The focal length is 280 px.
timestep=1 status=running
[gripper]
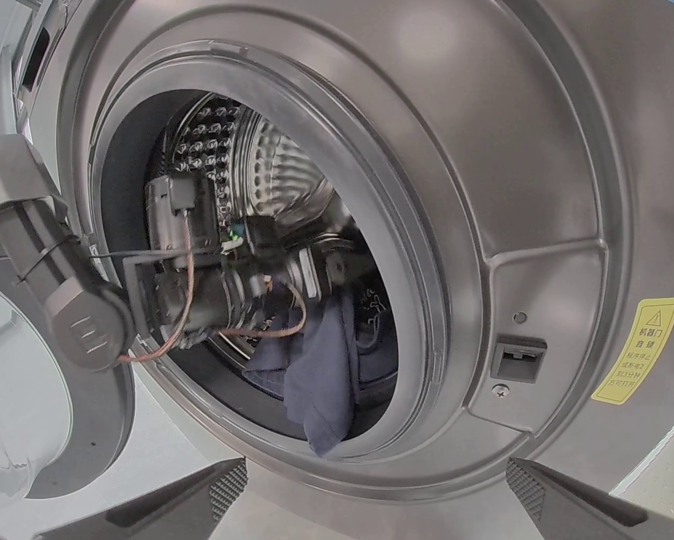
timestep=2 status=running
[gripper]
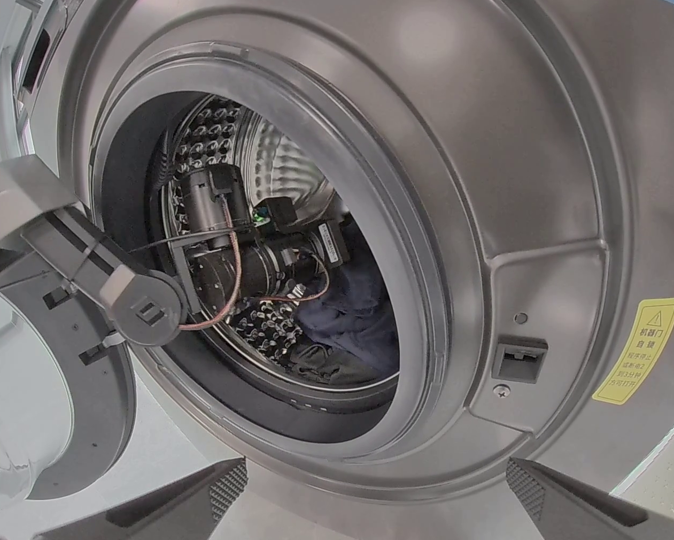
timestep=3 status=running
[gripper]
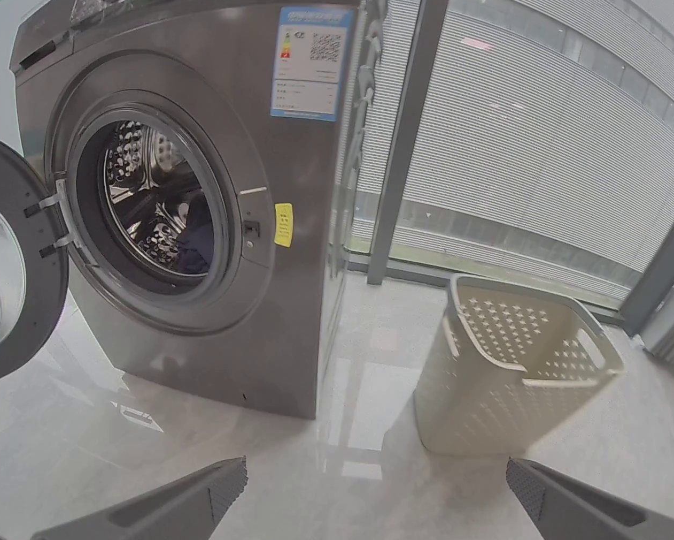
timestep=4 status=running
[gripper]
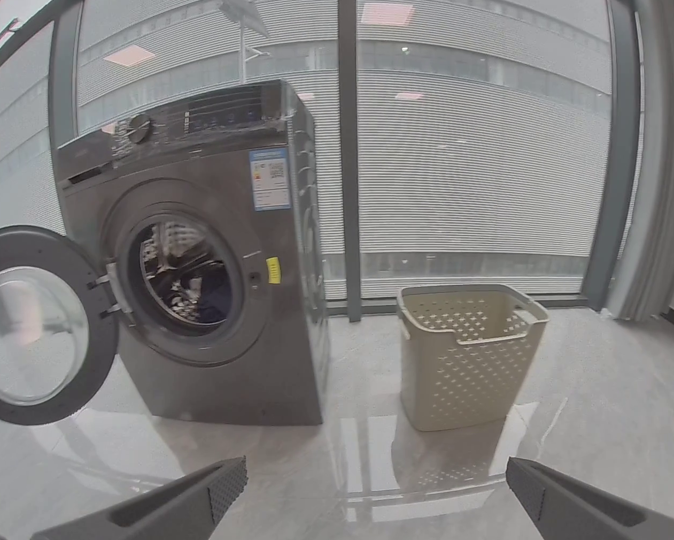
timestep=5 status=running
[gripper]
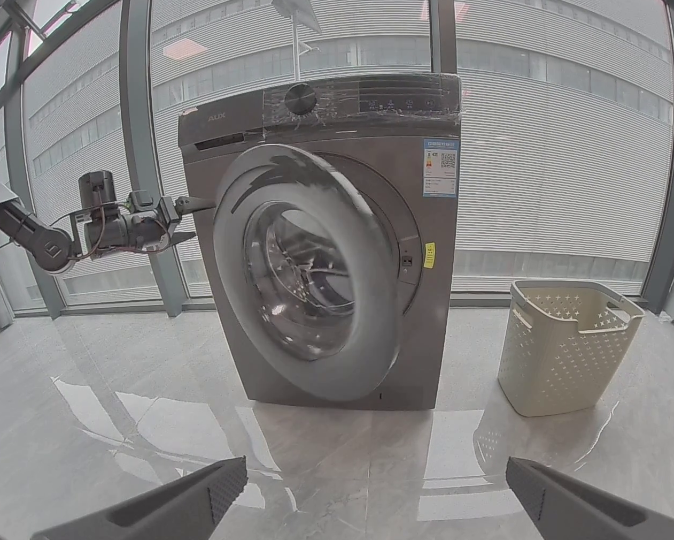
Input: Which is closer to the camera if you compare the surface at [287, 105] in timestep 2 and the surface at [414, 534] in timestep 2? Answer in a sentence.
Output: The nearer one is the surface at [287, 105] in timestep 2.
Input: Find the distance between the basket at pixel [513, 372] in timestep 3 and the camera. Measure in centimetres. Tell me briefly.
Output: Roughly 34.5 cm.
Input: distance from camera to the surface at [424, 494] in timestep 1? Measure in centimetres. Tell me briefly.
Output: About 17.8 cm.
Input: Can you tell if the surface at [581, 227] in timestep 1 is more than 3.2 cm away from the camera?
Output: Yes.
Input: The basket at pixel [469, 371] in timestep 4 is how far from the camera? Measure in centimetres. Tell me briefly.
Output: Roughly 58.3 cm.
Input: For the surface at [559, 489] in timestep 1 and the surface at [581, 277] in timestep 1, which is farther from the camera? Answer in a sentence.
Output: The surface at [581, 277] in timestep 1 is farther.
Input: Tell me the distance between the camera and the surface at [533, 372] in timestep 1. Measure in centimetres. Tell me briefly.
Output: Depth: 9.9 cm.
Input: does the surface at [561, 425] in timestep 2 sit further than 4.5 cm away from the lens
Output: Yes.
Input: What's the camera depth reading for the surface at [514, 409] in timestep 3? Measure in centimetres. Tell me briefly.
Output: Close to 40.5 cm.
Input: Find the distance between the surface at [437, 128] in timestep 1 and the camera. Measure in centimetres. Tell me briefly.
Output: Depth: 8.7 cm.
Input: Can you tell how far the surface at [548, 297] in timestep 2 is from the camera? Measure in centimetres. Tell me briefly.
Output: Looks like 8.7 cm.
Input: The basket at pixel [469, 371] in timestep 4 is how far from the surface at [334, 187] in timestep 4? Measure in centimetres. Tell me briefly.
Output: About 90.8 cm.
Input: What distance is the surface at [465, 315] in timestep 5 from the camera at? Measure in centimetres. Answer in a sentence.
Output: The surface at [465, 315] in timestep 5 sits about 124.0 cm away.
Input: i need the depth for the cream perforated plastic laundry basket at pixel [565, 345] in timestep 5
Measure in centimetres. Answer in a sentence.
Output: It's about 52.6 cm away.
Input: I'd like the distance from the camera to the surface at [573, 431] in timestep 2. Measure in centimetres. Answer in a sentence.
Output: The camera is 9.2 cm from the surface at [573, 431] in timestep 2.
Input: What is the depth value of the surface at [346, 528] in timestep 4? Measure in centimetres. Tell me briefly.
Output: Approximately 43.0 cm.
